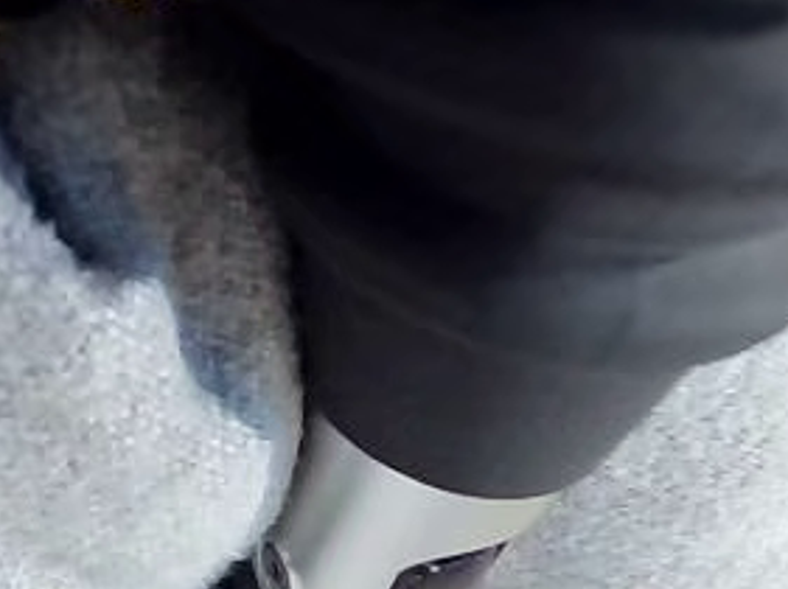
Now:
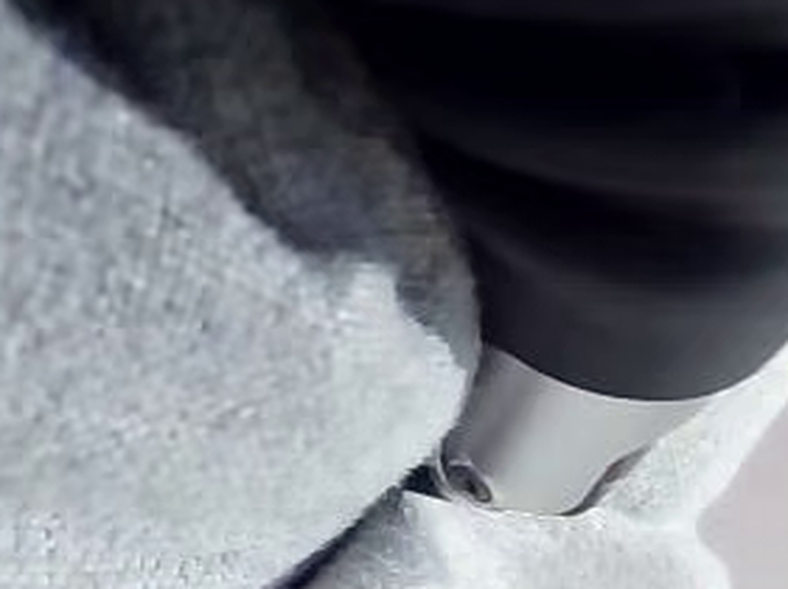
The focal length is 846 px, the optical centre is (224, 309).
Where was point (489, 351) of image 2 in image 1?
on the gripper
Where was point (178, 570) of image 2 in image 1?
moved
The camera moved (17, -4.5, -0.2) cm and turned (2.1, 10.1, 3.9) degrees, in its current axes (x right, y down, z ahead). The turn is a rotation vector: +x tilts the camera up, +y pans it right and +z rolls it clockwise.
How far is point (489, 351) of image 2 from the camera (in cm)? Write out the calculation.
Match in image 1: it moves with the camera, so can't triangulate
Depth: about 8.1 cm
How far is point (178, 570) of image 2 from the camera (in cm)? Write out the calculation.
Match in image 1: it moved, so can't triangulate
Depth: about 7.5 cm
